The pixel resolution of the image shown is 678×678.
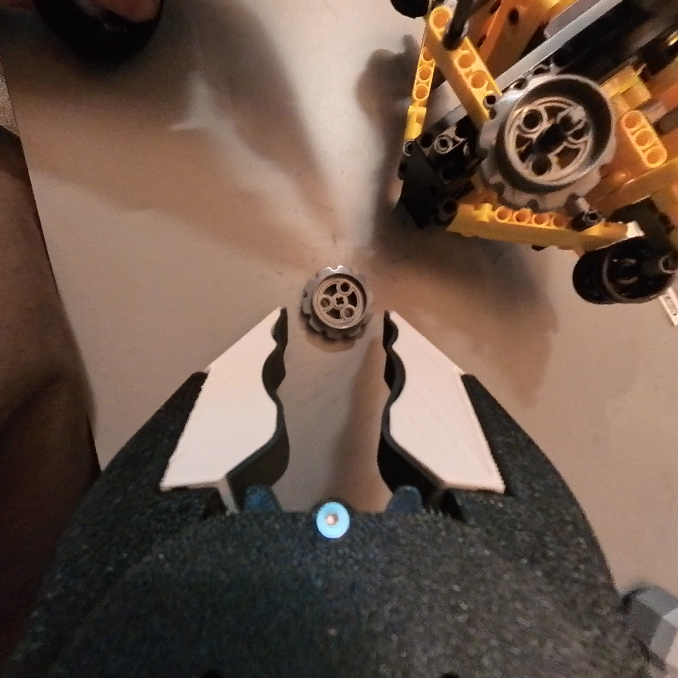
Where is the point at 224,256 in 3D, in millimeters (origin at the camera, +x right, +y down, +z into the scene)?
(-62, -45, 155)

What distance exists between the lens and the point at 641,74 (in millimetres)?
124

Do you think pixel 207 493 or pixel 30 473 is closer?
pixel 207 493

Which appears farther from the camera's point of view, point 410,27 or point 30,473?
point 410,27

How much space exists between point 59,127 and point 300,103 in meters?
0.12

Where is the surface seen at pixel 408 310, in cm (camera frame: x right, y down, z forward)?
(4.2, -1.7, 17.3)

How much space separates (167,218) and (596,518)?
32.8cm

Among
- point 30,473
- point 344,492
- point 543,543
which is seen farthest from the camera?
point 344,492

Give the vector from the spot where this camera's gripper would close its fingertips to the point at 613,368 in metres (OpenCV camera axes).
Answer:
(0.191, 0.035, 0.045)

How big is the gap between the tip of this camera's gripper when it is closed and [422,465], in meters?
0.10

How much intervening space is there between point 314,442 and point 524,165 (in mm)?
153

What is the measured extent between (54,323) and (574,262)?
0.30 metres

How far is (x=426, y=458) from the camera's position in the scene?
0.07m

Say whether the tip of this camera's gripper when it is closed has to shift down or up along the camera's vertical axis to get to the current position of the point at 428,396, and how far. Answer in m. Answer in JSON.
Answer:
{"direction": "down", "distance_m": 0.031}

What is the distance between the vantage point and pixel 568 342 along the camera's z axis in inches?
7.57

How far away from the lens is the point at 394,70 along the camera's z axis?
172 millimetres

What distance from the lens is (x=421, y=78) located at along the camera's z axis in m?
0.13

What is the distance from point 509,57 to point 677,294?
21.0 centimetres

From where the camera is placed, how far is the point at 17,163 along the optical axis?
140 mm

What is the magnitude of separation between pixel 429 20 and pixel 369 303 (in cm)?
11.0

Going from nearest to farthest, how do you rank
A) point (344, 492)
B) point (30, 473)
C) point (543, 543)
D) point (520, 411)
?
point (543, 543) < point (30, 473) < point (344, 492) < point (520, 411)

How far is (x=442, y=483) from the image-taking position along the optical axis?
0.06m

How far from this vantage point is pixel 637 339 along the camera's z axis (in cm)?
20.2

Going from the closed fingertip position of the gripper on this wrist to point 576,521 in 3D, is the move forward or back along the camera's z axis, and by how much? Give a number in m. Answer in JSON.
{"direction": "back", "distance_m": 0.097}

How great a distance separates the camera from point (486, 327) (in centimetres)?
18.2

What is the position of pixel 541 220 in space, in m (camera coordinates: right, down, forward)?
(0.092, -0.054, 0.130)

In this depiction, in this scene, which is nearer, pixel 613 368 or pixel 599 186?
pixel 599 186
